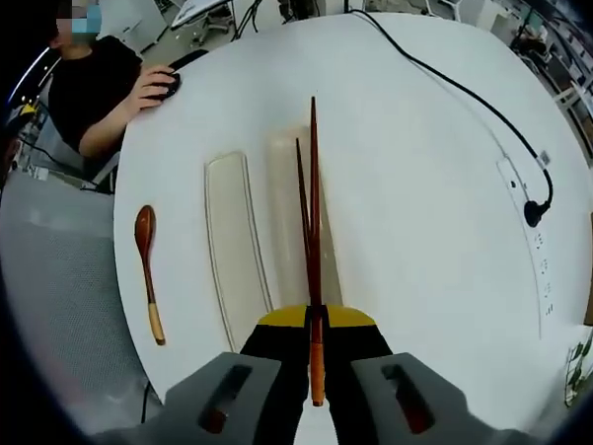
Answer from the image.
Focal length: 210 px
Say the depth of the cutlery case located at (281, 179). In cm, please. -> I'd say 21.0 centimeters.
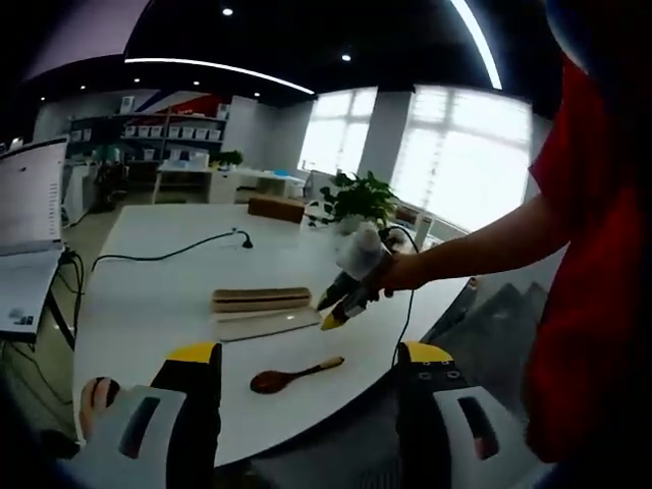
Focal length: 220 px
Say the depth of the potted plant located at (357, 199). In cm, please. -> I'd say 114.5 centimeters.
